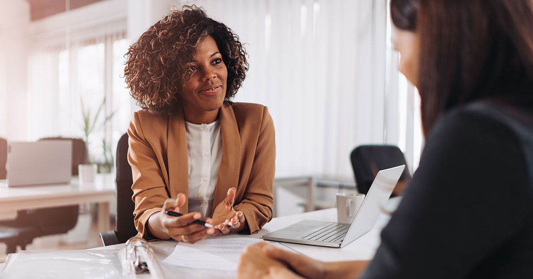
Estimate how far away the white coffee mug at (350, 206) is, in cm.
137.9
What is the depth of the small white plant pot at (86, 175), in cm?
264.6
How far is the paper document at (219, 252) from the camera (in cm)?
92.1
